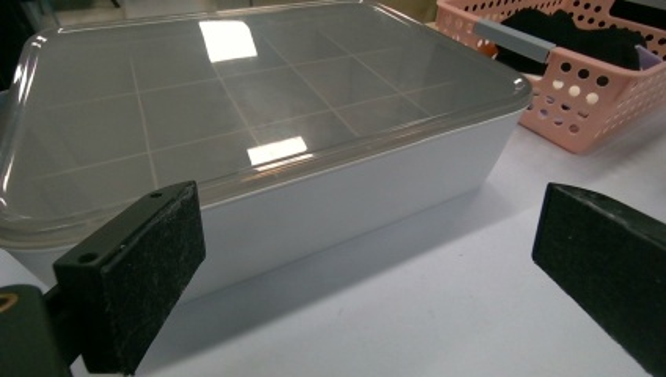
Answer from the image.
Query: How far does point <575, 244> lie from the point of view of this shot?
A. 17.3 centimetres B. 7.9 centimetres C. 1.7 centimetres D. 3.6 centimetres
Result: B.
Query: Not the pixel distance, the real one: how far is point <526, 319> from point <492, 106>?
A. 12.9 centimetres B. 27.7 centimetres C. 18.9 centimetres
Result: A.
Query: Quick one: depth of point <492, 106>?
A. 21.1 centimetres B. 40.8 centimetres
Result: A.
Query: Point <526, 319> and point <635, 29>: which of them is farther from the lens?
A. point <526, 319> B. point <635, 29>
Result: B.
